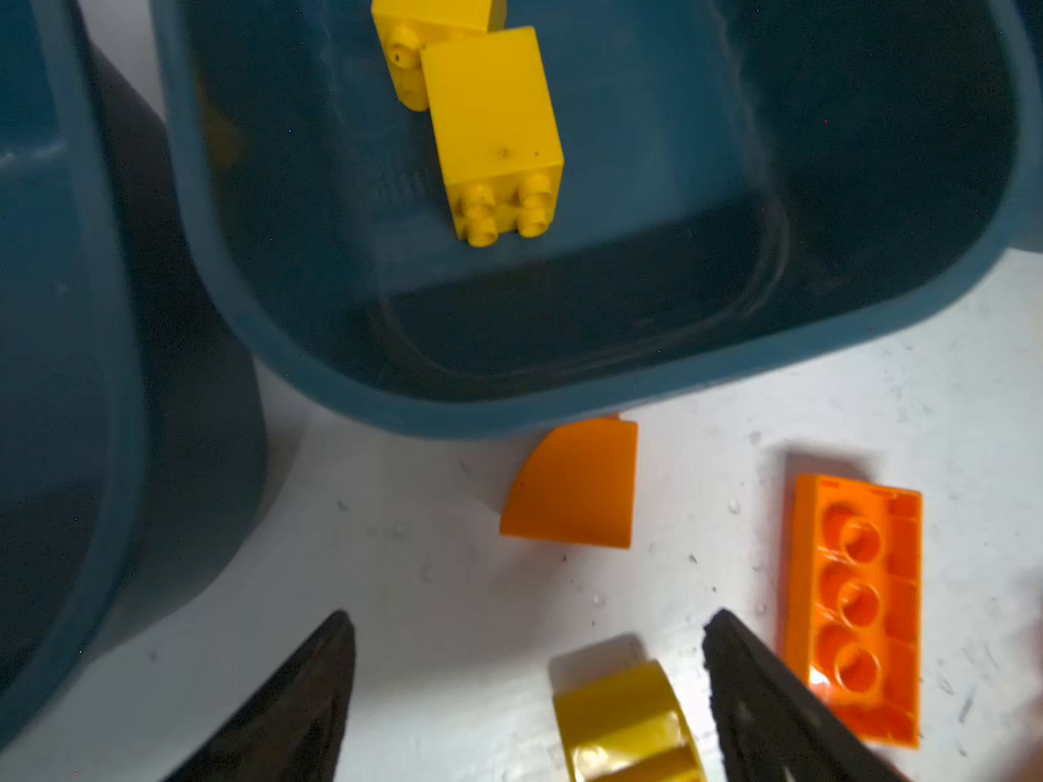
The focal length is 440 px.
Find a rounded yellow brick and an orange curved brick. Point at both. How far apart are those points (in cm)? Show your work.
Rounded yellow brick: at (624, 718), depth ≈ 11.2 cm
Orange curved brick: at (574, 483), depth ≈ 10.6 cm
Gap in the image plane ≈ 5.9 cm
Depth gap = 11.2 - 10.6 = 0.6 cm
Straight-line distance = √(gap in the image plane² + depth gap²) = √(5.9² + 0.6²) = 5.9 cm
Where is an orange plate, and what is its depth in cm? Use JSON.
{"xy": [854, 602], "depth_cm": 12.7}
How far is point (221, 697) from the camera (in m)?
0.12
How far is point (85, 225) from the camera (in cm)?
7.3
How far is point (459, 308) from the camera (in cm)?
13.9
